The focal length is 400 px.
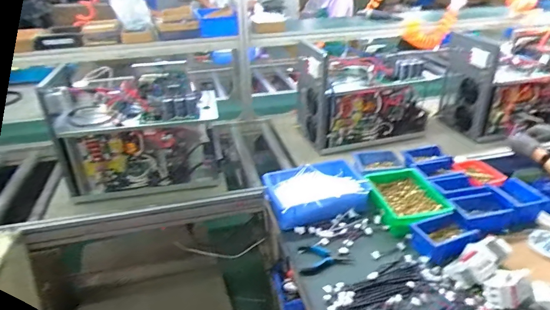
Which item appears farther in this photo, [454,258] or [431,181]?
[431,181]

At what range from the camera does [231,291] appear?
1.94 meters

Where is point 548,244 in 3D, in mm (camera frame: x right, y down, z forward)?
(741, 243, 1075)

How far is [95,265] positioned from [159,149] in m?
1.05

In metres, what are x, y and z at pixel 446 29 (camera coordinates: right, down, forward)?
(0.920, -0.673, 2.133)

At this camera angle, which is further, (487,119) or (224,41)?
(224,41)

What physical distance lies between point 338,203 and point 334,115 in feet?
1.65

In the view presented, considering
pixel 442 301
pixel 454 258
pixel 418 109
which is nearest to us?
pixel 442 301

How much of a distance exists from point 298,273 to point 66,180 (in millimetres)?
1012

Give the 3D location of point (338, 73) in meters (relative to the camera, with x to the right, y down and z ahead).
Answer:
(0.278, -0.359, 1.745)

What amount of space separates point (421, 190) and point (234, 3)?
1202mm

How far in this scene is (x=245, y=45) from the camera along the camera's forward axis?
188.1 centimetres

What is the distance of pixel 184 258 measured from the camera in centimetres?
206.5

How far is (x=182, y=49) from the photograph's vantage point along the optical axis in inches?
79.79

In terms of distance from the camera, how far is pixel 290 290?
4.650 feet

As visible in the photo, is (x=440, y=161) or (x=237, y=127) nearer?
(x=440, y=161)

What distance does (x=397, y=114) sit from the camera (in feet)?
5.74

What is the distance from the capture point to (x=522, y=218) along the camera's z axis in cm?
114.7

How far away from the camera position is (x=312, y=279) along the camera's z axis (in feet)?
3.29

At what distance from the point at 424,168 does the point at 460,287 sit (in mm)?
558

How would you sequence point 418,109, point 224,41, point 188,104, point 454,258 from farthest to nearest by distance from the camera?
1. point 224,41
2. point 418,109
3. point 188,104
4. point 454,258

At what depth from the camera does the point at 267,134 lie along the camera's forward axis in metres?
2.19

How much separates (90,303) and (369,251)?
136.6 cm
